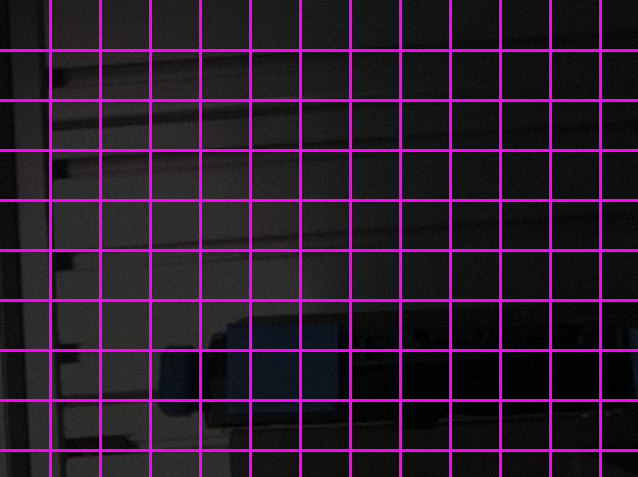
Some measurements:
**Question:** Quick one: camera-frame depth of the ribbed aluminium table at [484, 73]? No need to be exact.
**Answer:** 0.36 meters

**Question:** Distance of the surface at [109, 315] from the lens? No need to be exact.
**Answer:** 0.36 meters

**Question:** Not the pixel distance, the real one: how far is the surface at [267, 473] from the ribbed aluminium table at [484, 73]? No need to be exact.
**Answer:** 0.19 meters

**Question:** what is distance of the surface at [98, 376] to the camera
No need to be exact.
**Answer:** 0.36 meters

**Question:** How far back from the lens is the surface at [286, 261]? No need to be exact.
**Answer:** 0.36 meters

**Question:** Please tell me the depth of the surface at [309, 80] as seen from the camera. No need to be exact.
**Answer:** 0.37 meters

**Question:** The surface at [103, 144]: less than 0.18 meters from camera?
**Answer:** No

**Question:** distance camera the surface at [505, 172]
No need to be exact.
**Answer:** 0.35 meters

